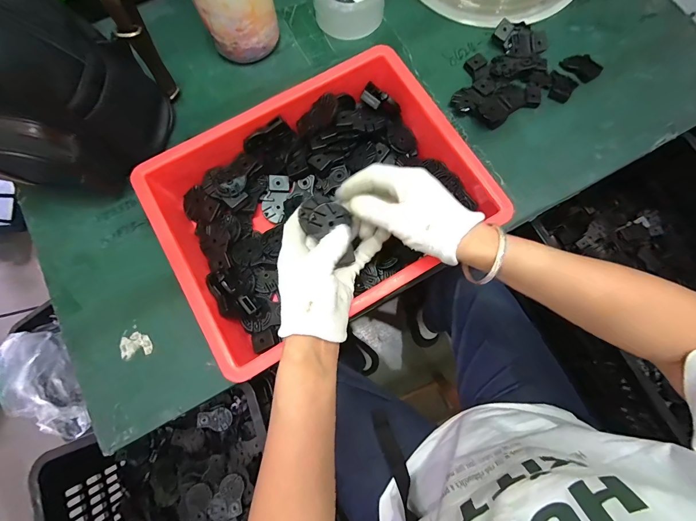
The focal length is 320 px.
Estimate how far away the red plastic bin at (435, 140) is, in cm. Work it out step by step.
Opposite edges: (181, 290), (455, 128)
True span ≈ 39.4 cm
Span in the image = √((455 - 181)² + (290 - 128)²) = 318 px
Depth = focal length × true span / span in the image = 320 × 39.4 / 318 = 39.6 cm
